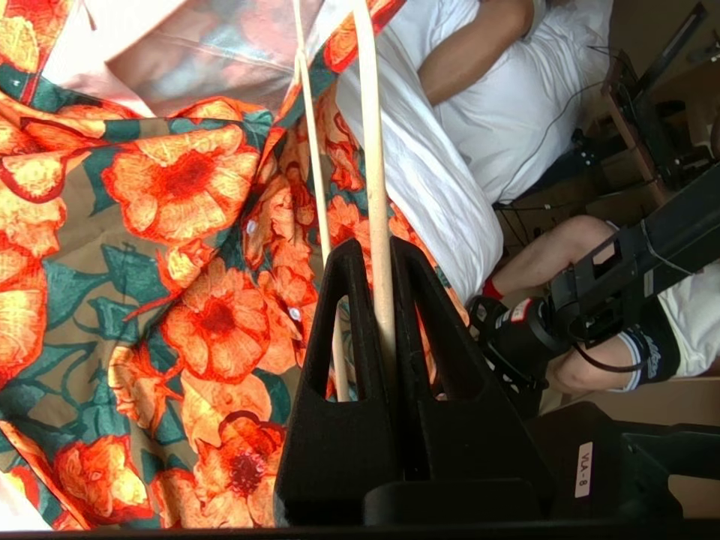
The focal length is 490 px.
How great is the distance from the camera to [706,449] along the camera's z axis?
0.997 ft

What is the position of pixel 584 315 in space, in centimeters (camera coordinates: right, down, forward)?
(26.6, 5.5, 58.7)

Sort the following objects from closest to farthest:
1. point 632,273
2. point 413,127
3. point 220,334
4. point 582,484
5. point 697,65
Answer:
point 582,484 < point 220,334 < point 632,273 < point 413,127 < point 697,65

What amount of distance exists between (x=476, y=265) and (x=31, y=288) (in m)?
0.624

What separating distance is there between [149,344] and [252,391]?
9.5cm

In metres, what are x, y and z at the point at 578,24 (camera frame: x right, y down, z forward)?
(0.731, -0.824, 1.663)

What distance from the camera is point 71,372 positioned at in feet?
1.035

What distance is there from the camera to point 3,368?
0.288 meters

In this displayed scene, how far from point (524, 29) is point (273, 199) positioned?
112.6cm

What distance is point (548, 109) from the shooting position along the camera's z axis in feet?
4.467

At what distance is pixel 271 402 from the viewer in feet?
1.362

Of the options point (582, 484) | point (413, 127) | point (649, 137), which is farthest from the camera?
point (649, 137)

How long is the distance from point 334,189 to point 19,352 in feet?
1.165

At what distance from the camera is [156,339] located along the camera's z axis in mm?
362

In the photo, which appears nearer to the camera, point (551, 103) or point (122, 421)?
point (122, 421)

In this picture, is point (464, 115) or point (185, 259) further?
point (464, 115)

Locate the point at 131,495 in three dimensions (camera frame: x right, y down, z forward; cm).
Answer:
(-15.4, 15.2, 31.2)

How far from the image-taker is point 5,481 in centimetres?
27.0

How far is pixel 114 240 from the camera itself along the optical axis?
1.122 ft

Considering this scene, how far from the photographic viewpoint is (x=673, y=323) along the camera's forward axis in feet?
4.859

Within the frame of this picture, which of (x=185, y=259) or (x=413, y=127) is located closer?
(x=185, y=259)

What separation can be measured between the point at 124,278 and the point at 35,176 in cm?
9.1

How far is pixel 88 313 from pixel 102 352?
0.029 meters
